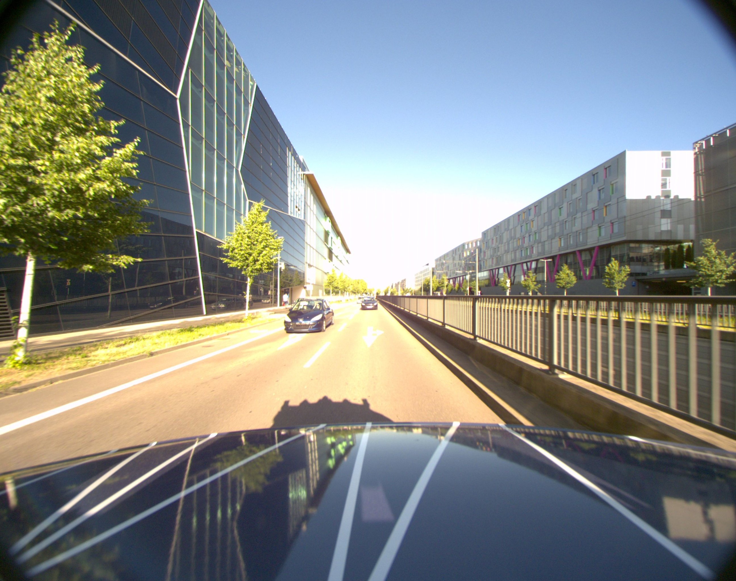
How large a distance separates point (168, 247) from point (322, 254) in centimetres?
4640

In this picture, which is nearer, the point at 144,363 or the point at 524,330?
the point at 524,330

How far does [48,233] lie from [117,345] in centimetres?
457

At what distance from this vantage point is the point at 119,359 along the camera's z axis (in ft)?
23.4

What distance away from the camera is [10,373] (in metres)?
5.35

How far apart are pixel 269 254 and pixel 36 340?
940cm

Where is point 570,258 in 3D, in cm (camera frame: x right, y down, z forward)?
(4861, -858, 6252)

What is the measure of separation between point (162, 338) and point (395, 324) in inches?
416

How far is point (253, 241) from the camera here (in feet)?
51.8

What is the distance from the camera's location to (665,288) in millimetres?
45968

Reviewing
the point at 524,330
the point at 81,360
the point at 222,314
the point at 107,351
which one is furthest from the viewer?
the point at 222,314

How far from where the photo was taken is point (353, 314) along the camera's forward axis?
2247 centimetres

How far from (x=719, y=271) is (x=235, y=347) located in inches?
1722

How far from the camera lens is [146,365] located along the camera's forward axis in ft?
22.7

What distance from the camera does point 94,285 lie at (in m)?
10.9

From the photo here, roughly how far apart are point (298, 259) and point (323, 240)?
21.9 metres

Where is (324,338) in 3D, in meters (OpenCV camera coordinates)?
(-1.82, 1.83, 10.58)

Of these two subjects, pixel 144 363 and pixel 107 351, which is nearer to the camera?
pixel 144 363

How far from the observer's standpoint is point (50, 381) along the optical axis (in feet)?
17.4

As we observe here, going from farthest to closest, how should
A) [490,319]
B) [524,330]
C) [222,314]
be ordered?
[222,314]
[490,319]
[524,330]

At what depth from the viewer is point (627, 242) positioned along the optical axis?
160 feet

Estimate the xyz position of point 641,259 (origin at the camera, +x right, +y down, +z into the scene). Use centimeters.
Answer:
(5106, -639, 4860)

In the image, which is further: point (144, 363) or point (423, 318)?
point (423, 318)
